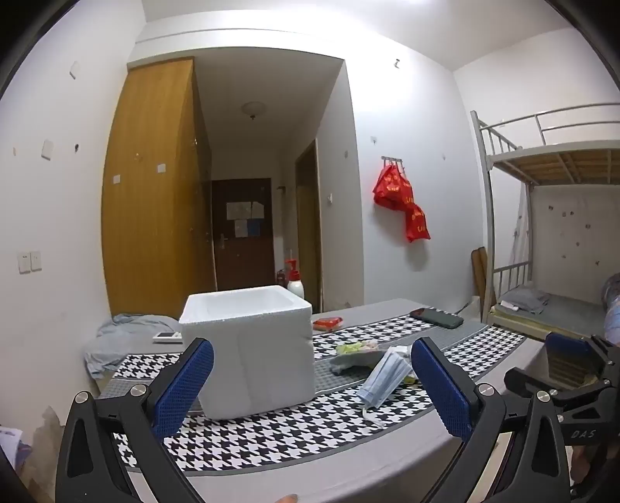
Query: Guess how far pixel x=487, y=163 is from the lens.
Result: 113 cm.
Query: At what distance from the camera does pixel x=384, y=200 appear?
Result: 158 cm.
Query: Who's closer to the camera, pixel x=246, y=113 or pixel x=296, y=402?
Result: Pixel x=296, y=402.
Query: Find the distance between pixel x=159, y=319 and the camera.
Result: 129 cm.
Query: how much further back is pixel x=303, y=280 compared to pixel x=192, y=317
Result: 293 cm.
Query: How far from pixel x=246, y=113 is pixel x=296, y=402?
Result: 309 cm.
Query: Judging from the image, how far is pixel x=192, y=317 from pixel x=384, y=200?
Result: 157 cm.
